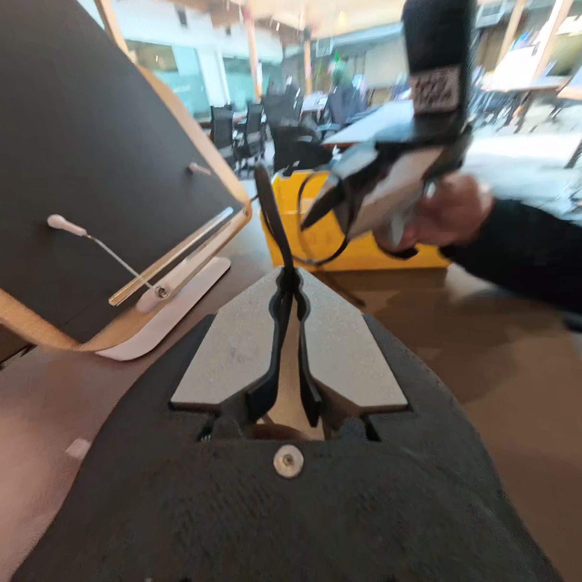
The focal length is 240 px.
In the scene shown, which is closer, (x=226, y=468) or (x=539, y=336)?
(x=226, y=468)

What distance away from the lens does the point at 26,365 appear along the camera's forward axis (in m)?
0.29

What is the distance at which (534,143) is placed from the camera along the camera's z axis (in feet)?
13.06

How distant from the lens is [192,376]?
0.234ft

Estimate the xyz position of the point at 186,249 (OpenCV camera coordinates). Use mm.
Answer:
(-117, -46, 272)

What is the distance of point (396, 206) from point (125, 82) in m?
0.35

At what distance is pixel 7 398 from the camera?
25.5 centimetres

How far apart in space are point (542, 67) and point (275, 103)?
5.68 m

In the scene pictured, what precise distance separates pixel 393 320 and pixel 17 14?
18.78 inches

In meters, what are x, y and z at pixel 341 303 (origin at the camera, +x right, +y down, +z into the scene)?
(0.021, 0.005, 0.101)

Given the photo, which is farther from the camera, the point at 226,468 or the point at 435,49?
the point at 435,49

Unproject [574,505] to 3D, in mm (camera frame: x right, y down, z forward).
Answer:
(179, 135, 154)

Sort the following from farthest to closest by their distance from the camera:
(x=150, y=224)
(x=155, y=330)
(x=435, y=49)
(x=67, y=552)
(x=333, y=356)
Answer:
(x=155, y=330), (x=150, y=224), (x=435, y=49), (x=333, y=356), (x=67, y=552)

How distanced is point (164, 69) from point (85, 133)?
6893mm

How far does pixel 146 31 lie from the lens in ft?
15.18

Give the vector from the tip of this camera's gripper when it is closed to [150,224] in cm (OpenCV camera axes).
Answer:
(-14.4, -5.4, 10.0)

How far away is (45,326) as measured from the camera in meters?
0.17

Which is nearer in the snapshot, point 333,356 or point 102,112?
point 333,356

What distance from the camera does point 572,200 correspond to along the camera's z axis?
2189mm

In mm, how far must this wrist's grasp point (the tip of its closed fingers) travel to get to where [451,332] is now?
221

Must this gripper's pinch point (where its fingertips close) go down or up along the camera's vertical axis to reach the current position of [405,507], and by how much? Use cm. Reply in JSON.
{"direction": "down", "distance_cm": 5.4}

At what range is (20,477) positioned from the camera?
0.640 ft

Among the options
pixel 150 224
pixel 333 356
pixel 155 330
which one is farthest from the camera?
pixel 155 330

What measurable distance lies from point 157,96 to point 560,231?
19.53 inches

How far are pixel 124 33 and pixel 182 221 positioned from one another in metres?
6.82

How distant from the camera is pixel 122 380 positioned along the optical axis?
10.21 inches

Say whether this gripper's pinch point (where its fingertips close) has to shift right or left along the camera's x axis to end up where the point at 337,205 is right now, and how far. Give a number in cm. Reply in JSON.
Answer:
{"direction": "right", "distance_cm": 3.9}
